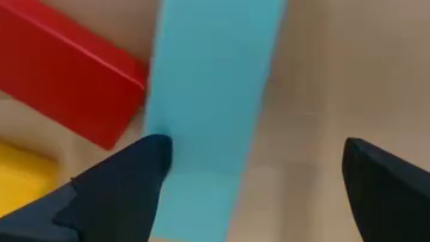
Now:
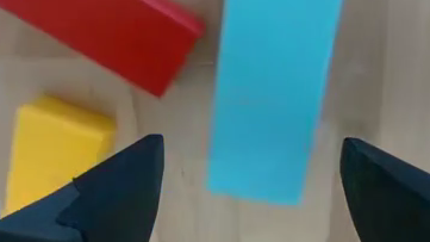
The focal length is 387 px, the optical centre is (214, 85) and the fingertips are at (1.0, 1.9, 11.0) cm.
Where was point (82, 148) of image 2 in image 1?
[23, 194]
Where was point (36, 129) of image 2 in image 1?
out of view
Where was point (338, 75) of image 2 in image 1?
[276, 121]
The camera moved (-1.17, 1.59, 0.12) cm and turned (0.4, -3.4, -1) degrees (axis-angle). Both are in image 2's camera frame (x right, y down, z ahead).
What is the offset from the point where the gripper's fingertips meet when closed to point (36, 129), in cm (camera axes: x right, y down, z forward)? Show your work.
Match in image 1: out of view, so can't triangulate
Estimated depth: about 12.7 cm
Right of the camera = (x - centre x) * depth / focal length = (36 - 214) * 12.7 / 387 = -5.8 cm
Down from the camera = (y - centre y) * depth / focal length = (129 - 85) * 12.7 / 387 = 1.4 cm
Offset = (right, down, depth) - fingertips = (-5.8, 1.4, 12.7) - (1.0, 1.9, 11.0) = (-6.8, -0.5, 1.7) cm
If I closed now, would that point be between the fingertips? no
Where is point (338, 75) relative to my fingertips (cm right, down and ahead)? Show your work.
Match in image 1: (276, 121)
Lens distortion: small
With the camera's turn undone = (276, 121) rotated by (-0.4, 3.4, 1) degrees = (299, 125)
Shift in y = 125 - 75 = 50 px
Pixels from centre = 125 - 85 = 40 px
Depth = (focal length * move down - pixels from centre * move ahead) / shift = (387 * 1.59 - 40 * 0.12) / 50 = (615.33 - 4.8) / 50 = 610.53 / 50 = 12.2 cm
Right of the camera = (x - centre x) * depth / focal length = (338 - 214) * 12.2 / 387 = 3.9 cm
Down from the camera = (y - centre y) * depth / focal length = (75 - 85) * 12.2 / 387 = -0.3 cm
Offset = (right, down, depth) - fingertips = (3.9, -0.3, 12.2) - (1.0, 1.9, 11.0) = (2.9, -2.2, 1.2) cm
If I closed now, would that point be between the fingertips? no
